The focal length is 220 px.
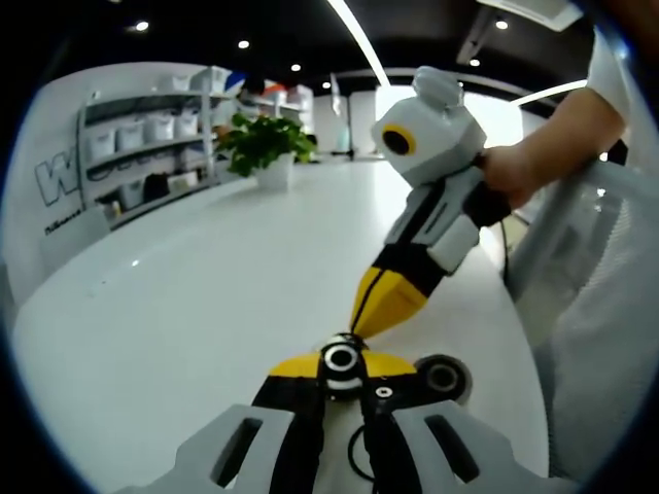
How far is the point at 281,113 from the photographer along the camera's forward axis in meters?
3.300

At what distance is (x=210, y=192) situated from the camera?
90.5 centimetres

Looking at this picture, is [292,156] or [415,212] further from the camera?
[292,156]

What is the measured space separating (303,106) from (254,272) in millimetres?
4549

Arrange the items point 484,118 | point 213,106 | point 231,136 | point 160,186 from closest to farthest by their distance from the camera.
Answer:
point 231,136 → point 160,186 → point 213,106 → point 484,118

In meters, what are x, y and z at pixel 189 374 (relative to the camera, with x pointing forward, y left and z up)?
(0.119, 0.111, -0.093)

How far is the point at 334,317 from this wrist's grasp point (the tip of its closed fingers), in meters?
0.066

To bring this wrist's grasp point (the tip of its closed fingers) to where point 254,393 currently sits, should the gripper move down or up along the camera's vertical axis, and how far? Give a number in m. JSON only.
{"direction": "down", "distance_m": 0.034}

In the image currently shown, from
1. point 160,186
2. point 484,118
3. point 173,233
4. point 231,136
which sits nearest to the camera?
point 173,233

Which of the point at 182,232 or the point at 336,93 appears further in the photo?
the point at 336,93

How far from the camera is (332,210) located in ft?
1.531

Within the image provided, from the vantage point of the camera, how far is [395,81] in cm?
381.6

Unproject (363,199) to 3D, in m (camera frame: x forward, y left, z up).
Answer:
(0.547, -0.071, 0.136)

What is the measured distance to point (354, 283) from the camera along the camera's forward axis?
0.225m

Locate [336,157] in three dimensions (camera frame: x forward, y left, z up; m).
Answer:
(1.850, 0.001, 0.851)

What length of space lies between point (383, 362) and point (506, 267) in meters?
0.215

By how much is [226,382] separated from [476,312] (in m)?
0.216

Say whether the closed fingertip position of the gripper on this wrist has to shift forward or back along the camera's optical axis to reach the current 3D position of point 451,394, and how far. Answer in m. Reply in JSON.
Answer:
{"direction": "back", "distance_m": 0.027}

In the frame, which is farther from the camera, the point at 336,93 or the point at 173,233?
the point at 336,93

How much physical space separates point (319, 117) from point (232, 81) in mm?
2592

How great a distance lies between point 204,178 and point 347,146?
1.839 metres

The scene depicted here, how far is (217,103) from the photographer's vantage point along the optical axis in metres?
1.975

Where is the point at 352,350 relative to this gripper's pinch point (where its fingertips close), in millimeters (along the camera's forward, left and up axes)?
(5, -6, 0)

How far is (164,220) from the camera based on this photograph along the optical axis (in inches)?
21.47

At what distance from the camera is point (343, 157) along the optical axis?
6.185ft

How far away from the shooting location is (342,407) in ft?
0.353

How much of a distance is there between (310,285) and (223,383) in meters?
0.131
